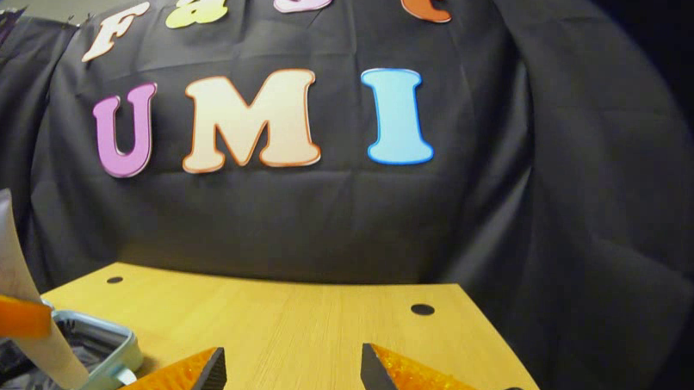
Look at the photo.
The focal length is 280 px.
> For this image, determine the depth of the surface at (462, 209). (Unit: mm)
Its depth is about 810 mm.
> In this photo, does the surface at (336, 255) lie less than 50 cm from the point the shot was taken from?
no
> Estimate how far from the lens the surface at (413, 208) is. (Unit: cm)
It's roughly 78.7 cm from the lens.
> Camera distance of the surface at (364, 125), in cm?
I'd estimate 76.1 cm.
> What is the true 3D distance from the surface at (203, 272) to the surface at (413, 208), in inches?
26.8 in or so.
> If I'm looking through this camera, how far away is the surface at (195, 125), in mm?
Roughly 705 mm from the viewpoint.
